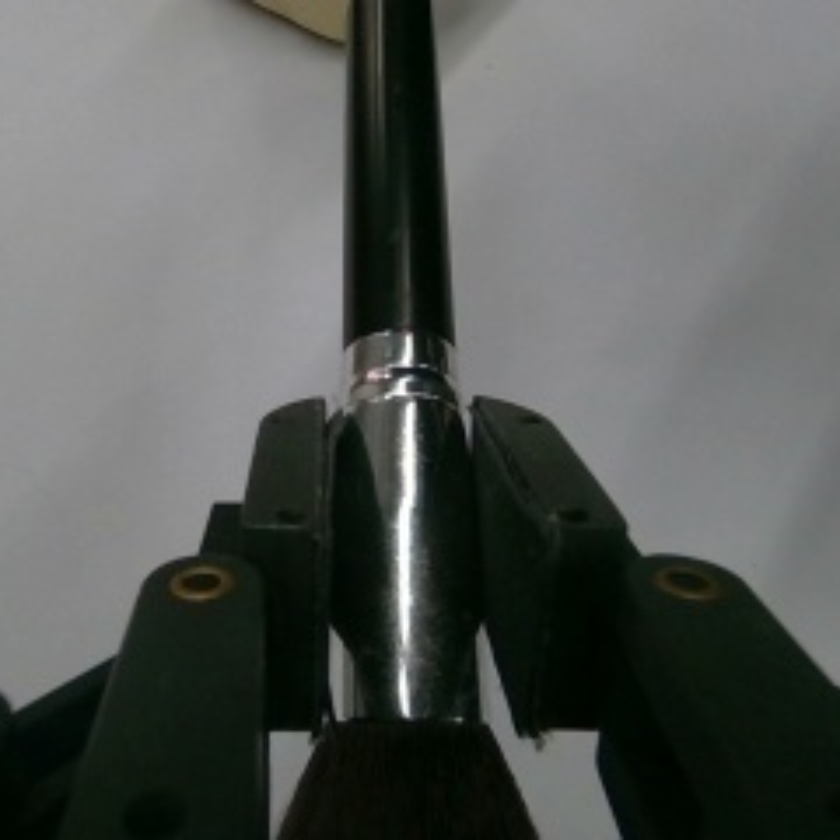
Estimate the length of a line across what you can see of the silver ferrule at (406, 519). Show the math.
Actual size ≈ 4.2 cm
Edges: (406, 334), (406, 719)
Size in the image = 719 - 334 = 385 px
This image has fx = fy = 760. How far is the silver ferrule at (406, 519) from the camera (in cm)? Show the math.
Distance from the camera = focal length * actual size / size in the image = 760 * 4.2 / 385 = 8.3 cm
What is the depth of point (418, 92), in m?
0.107
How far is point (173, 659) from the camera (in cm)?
6.0
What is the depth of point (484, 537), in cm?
8.5
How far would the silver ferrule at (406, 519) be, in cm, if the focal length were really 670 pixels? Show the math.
Distance from the camera = focal length * actual size / size in the image = 670 * 4.2 / 385 = 7.3 cm
